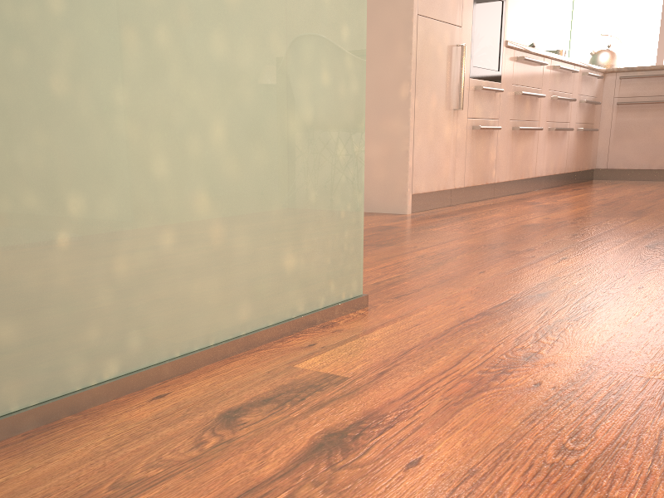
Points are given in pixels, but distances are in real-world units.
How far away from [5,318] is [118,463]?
0.76 feet

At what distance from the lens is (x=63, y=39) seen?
92cm

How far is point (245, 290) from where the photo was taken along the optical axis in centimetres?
125

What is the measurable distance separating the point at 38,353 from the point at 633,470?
0.72 metres

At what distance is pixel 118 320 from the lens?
101 centimetres

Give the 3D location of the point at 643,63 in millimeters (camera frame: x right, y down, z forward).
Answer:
(4382, -2573, 11034)

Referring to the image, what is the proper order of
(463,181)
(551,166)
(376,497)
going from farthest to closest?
(551,166), (463,181), (376,497)

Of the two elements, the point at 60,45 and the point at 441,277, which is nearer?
the point at 60,45

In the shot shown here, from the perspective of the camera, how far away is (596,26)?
28.9 ft

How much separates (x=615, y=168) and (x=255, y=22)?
580 centimetres

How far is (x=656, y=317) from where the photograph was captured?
1505mm

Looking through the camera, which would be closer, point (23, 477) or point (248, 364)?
point (23, 477)

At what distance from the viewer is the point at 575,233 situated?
2.86m

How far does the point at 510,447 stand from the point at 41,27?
744 mm

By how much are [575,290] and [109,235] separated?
46.5 inches

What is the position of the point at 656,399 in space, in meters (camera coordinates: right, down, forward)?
(0.45, 0.21, 1.02)

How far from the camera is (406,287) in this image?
1816mm

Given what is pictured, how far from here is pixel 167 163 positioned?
1080 millimetres

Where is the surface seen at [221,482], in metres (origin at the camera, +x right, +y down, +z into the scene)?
(-0.12, 0.25, 0.75)

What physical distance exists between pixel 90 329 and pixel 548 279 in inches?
51.1

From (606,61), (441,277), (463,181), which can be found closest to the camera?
(441,277)

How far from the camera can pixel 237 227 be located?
48.2 inches

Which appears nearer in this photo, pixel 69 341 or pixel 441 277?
pixel 69 341
